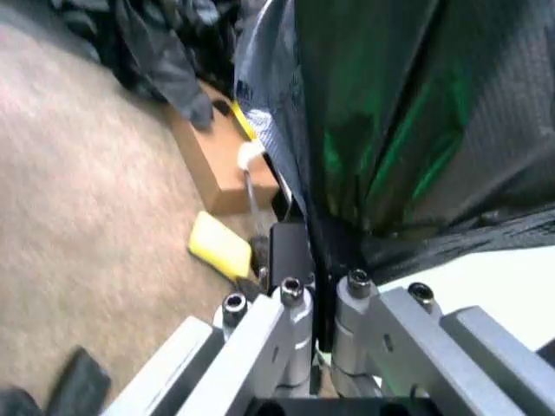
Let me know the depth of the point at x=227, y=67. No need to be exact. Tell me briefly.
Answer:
I'd estimate 72 centimeters.
